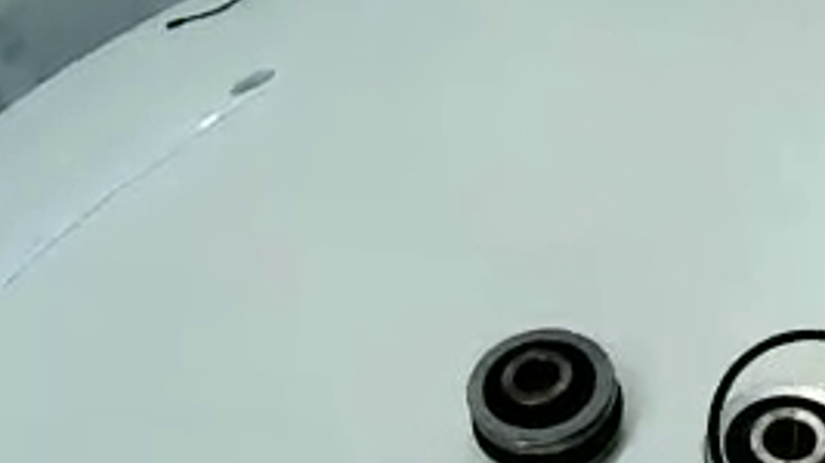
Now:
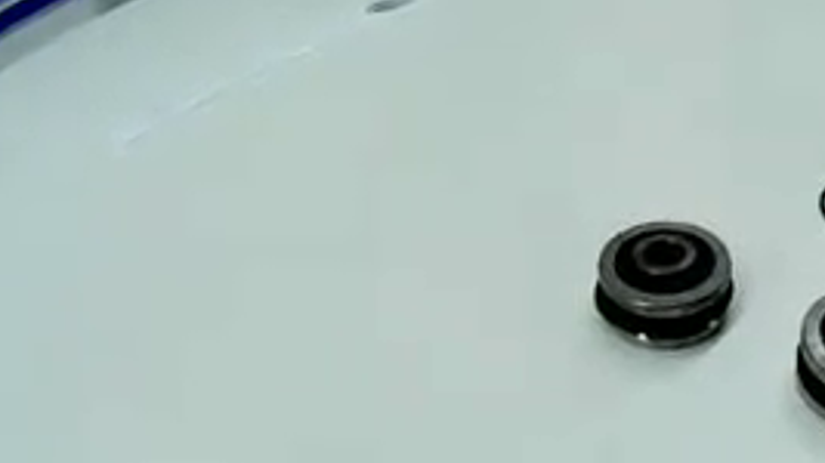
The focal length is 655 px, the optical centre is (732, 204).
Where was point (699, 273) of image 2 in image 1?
[579, 396]
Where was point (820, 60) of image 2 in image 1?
[703, 87]
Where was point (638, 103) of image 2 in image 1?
[507, 171]
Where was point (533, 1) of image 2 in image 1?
[397, 59]
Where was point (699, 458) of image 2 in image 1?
out of view
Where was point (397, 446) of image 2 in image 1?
out of view
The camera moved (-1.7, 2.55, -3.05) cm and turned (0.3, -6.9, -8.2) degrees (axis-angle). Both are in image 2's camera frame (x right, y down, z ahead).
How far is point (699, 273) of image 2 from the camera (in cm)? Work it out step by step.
Match in image 1: (579, 396)
Lens distortion: too large to triangulate
Depth by eye ≈ 19.8 cm
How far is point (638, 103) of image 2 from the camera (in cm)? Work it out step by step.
Match in image 1: (507, 171)
Lens distortion: too large to triangulate
Depth by eye ≈ 32.7 cm
